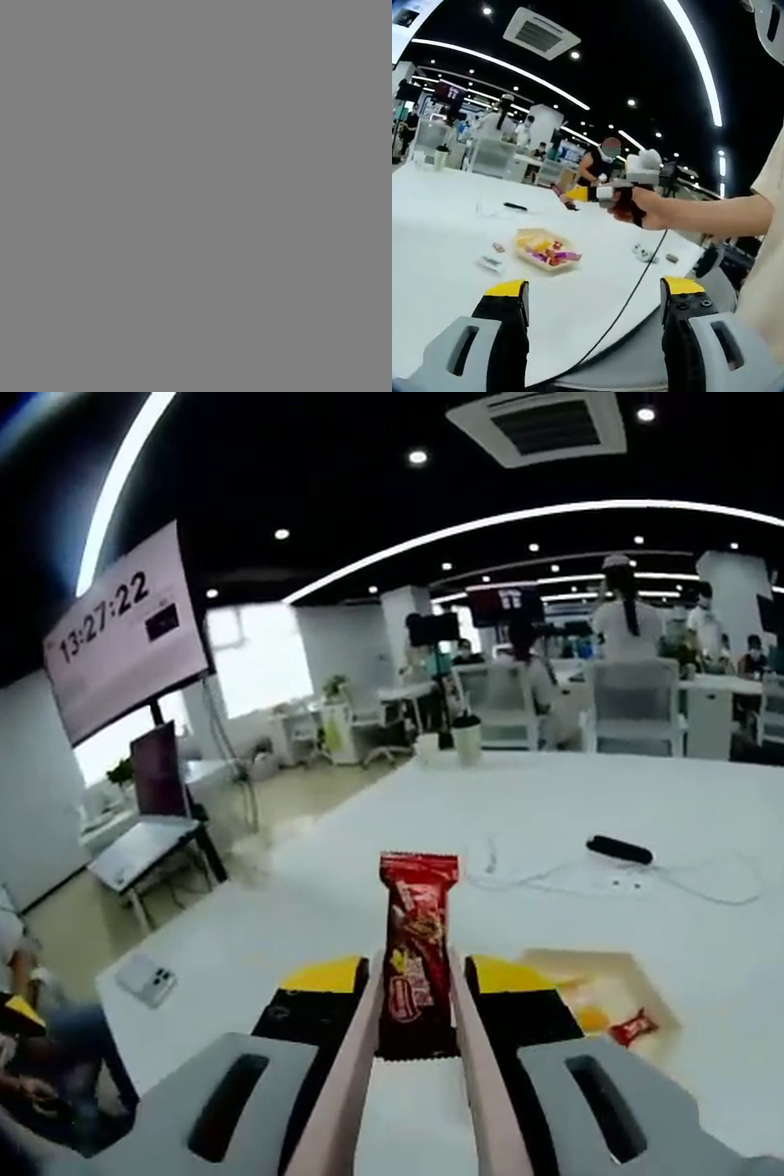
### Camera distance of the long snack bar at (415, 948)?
12.2 centimetres

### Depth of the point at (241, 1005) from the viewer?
34.7 centimetres

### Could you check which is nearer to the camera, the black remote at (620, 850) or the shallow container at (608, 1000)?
the shallow container

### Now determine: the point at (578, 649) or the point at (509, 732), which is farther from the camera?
the point at (578, 649)

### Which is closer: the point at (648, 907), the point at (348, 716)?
the point at (648, 907)

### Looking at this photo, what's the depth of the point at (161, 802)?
74.7 centimetres

